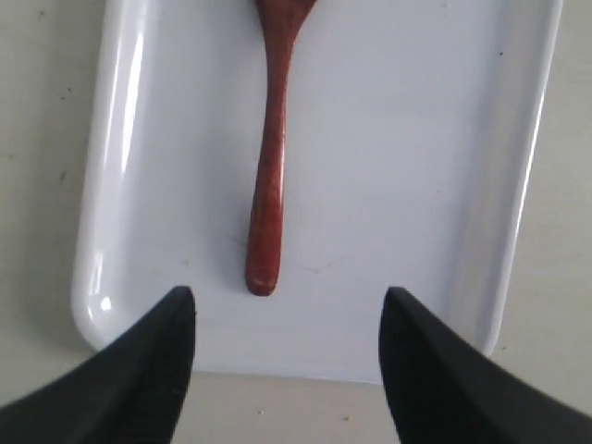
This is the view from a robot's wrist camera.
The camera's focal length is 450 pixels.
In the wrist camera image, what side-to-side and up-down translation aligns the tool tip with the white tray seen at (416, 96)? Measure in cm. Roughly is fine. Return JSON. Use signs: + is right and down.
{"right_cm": 6, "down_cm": -4}
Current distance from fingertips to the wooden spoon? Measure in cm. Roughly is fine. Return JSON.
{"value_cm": 14}
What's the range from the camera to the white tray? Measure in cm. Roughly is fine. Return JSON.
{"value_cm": 22}
